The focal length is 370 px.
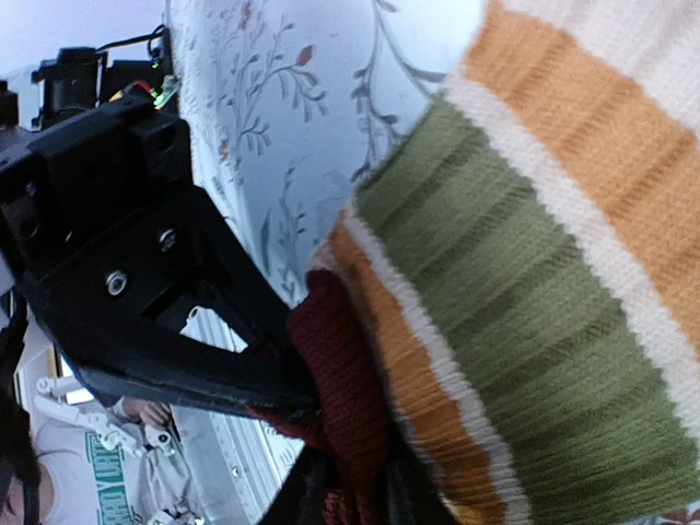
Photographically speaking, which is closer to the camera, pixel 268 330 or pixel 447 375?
pixel 447 375

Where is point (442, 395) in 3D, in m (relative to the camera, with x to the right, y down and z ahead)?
(0.017, 0.026, 0.068)

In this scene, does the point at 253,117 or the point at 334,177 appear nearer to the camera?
the point at 334,177

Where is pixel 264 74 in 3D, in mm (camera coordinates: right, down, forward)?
(-38, -81, 146)

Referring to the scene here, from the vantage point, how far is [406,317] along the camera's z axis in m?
0.07

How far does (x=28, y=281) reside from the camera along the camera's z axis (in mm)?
73

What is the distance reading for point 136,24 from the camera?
446 mm

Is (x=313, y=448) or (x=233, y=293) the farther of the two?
(x=233, y=293)

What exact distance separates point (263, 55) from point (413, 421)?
0.506ft

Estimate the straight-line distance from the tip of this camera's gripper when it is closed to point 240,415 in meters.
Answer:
0.03

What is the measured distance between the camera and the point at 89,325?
0.07 metres

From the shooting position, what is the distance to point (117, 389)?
0.309ft

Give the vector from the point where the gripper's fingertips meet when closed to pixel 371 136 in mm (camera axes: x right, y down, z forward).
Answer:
(4, -85, 2)

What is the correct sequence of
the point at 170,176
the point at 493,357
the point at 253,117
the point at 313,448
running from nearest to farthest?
the point at 493,357
the point at 313,448
the point at 170,176
the point at 253,117

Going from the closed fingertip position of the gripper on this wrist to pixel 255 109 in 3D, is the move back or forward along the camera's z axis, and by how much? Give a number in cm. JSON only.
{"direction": "forward", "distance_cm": 6.2}

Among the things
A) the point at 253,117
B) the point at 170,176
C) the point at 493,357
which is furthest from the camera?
the point at 253,117

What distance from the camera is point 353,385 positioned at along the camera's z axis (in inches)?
3.13

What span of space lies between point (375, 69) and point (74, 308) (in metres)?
0.10

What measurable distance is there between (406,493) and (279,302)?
0.200 feet

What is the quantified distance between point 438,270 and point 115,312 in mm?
75

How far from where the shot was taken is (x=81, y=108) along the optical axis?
0.943ft

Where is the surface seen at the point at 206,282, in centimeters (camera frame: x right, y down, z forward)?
(-5.0, 0.8, 12.1)

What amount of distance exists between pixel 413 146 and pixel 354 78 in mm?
44

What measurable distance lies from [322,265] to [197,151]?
19.9cm

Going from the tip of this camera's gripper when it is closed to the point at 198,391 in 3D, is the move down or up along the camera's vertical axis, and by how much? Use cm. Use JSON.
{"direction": "up", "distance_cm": 1.9}

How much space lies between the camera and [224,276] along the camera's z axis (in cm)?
10.7

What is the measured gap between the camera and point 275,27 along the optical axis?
13.6 centimetres
